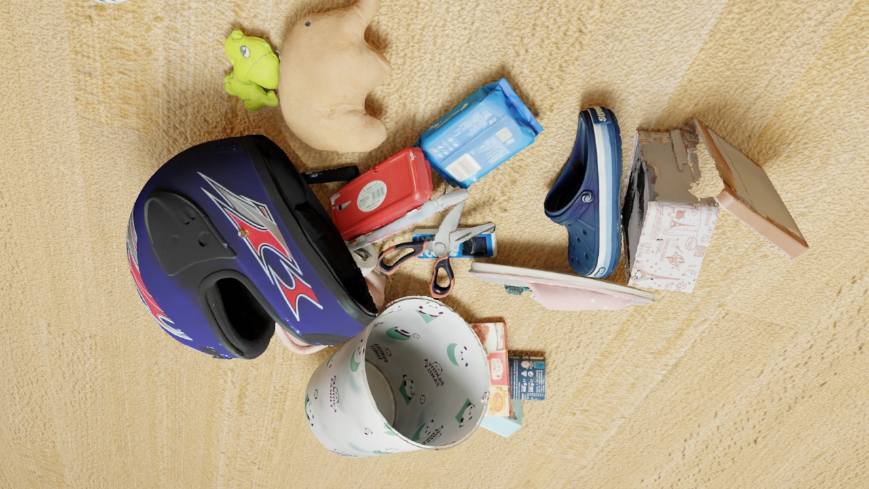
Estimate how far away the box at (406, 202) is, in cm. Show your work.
Edges: (350, 248), (463, 188)
Real size ≈ 17.7 cm
Size in the image = √((463 - 350)² + (248 - 188)²) = 128 px
Focal length ≈ 620 px
Depth = focal length · real size / size in the image = 620 · 17.7 / 128 = 85.7 cm
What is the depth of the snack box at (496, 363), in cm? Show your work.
Edges: (488, 322), (498, 416)
Real size ≈ 15.7 cm
Size in the image = √((498 - 488)² + (416 - 322)²) = 95 px
Depth = focal length · real size / size in the image = 620 · 15.7 / 95 = 102.5 cm
